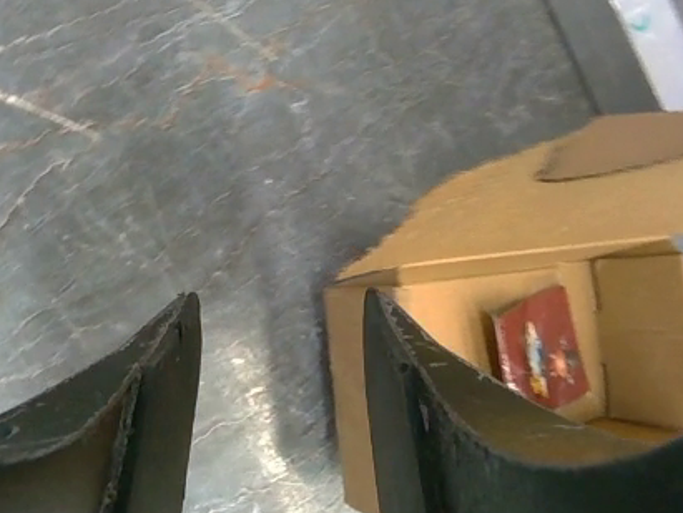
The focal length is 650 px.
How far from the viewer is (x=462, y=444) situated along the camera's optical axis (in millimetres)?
72

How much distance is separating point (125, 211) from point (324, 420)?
12.7 cm

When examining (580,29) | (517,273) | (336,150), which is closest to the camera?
(336,150)

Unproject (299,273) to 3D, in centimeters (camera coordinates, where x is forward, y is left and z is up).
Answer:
(29.4, 1.9, -0.7)

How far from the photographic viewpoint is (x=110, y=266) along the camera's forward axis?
10.09 inches

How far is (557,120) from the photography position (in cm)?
37.3

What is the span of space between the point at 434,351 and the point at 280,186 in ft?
0.630

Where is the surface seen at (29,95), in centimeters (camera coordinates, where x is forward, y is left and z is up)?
(24.5, 12.3, 6.4)

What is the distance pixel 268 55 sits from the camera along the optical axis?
0.964 feet

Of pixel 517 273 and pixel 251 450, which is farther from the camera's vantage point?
pixel 517 273

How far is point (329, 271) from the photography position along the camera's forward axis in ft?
0.988

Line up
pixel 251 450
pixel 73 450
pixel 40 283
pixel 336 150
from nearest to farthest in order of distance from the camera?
pixel 73 450
pixel 40 283
pixel 251 450
pixel 336 150

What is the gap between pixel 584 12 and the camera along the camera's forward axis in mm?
362

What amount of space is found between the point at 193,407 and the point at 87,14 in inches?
7.61

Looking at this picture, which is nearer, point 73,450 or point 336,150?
point 73,450

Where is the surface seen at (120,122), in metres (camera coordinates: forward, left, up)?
(0.261, 0.092, 0.056)

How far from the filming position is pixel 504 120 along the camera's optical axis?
0.355 m

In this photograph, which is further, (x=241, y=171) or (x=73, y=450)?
(x=241, y=171)

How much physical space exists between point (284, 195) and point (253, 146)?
0.026m

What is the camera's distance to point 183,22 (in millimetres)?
276

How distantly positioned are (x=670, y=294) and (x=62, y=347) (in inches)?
11.35

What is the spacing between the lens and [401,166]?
323mm

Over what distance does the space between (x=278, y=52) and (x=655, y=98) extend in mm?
206
